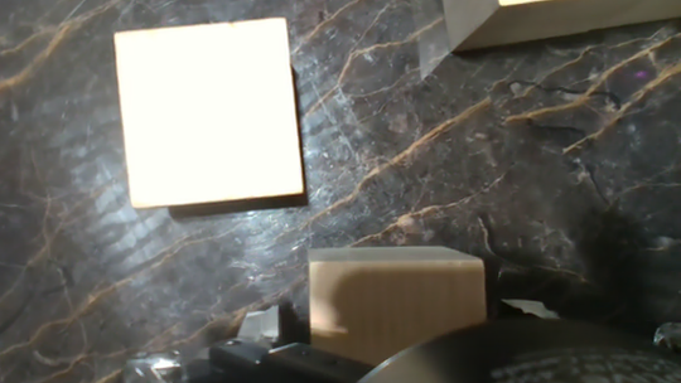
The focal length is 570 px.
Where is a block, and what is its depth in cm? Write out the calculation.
Pixel: (206, 82)
Endpoints: (200, 25), (217, 201)
Span in pixels = sqrt((217 - 200)^2 + (201 - 25)^2) = 177 px
Actual span ≈ 5.9 cm
Distance from the camera = focal length * actual span / span in pixels = 570 * 5.9 / 177 = 19.0 cm
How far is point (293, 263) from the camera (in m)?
0.246
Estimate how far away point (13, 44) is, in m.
0.250
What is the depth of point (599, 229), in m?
0.248
